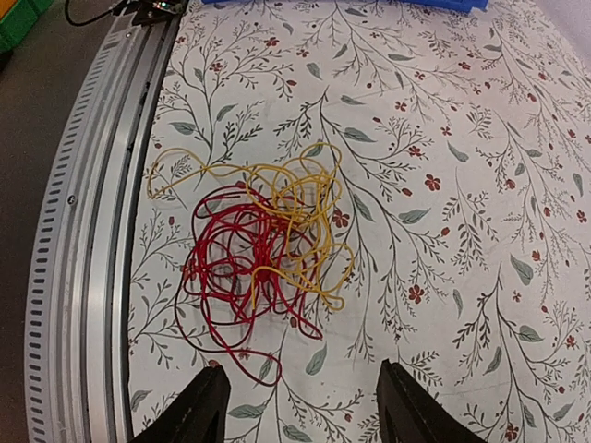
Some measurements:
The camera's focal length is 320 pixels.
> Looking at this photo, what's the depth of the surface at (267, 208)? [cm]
That's 26.2 centimeters.
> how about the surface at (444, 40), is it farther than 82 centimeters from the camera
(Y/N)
N
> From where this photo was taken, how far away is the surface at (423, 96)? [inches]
12.3 inches.
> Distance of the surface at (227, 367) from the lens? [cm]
21.9 centimeters, roughly.
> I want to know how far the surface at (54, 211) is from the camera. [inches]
Maybe 10.6 inches.
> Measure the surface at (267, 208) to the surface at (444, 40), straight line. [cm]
The distance is about 34.3 centimeters.
